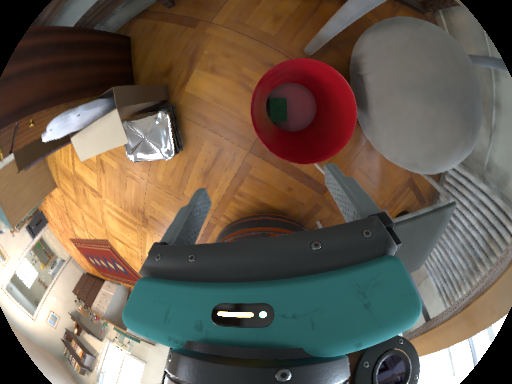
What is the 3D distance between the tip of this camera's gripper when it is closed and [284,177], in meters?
0.63

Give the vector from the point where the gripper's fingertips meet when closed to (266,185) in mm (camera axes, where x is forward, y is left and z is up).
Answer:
(644, -42, 24)

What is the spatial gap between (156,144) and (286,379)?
76.8 centimetres

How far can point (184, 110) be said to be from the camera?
62.4cm

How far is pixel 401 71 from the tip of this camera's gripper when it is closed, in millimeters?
413

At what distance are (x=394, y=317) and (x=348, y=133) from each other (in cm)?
47.2

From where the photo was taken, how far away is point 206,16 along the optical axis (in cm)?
39.6

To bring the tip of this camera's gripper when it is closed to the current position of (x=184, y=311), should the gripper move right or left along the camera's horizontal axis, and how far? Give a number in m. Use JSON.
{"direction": "left", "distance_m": 0.031}

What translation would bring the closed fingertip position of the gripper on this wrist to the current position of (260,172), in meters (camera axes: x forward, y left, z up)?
(0.610, -0.013, 0.082)

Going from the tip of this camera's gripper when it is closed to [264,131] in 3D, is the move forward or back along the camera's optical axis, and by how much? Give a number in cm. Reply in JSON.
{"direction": "forward", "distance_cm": 32.0}

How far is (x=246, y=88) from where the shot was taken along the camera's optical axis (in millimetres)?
574

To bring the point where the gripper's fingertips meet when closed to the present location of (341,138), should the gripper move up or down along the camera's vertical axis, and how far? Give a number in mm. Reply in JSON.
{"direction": "up", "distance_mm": 145}

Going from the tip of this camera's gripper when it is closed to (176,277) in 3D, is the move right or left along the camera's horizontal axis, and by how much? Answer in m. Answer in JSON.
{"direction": "left", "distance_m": 0.040}

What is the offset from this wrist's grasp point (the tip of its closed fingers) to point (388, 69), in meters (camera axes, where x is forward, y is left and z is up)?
(0.079, -0.302, 0.280)

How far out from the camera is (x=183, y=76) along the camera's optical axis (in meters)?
0.54

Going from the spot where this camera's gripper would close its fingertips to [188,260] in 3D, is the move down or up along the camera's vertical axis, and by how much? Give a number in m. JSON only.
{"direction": "down", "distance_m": 0.035}

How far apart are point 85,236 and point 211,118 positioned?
7.411 feet

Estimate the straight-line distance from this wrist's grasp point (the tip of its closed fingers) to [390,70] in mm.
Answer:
416

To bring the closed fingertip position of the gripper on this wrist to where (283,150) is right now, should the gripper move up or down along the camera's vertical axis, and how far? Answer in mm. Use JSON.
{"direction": "up", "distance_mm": 114}

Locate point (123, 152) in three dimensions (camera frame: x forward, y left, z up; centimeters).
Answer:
(73.0, 74.7, 22.3)
